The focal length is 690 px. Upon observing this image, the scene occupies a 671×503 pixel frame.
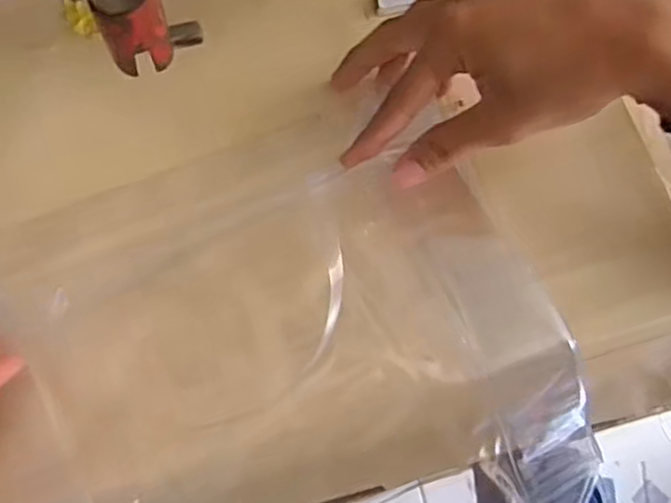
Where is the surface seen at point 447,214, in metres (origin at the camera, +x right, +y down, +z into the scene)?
(0.059, -0.019, 0.352)

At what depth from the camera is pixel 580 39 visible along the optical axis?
268 mm

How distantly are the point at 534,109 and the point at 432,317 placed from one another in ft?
0.351

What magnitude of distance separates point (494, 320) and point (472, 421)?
5.0cm

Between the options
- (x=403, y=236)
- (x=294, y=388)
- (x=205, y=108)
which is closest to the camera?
(x=294, y=388)

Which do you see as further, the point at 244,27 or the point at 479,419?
the point at 244,27

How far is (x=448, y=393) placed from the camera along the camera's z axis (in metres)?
0.322

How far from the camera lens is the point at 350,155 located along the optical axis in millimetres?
337

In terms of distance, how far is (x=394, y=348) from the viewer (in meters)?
0.323

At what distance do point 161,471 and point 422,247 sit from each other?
0.521ft

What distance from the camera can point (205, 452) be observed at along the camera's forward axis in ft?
1.016

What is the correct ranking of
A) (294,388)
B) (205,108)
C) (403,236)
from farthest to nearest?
(205,108) > (403,236) > (294,388)

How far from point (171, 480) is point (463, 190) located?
0.198 m

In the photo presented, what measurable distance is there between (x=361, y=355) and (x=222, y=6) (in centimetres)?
22.5

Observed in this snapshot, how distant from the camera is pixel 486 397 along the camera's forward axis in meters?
0.325

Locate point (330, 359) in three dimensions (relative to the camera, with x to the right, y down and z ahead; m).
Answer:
(-0.001, 0.050, 0.318)

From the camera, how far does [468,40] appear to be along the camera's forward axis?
289 mm

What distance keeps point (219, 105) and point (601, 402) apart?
261mm

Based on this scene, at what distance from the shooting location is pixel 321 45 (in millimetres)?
396

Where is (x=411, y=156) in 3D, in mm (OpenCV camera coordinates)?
(37, -45, 325)

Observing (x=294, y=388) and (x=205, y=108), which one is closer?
(x=294, y=388)

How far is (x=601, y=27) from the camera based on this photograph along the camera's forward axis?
26.4 cm
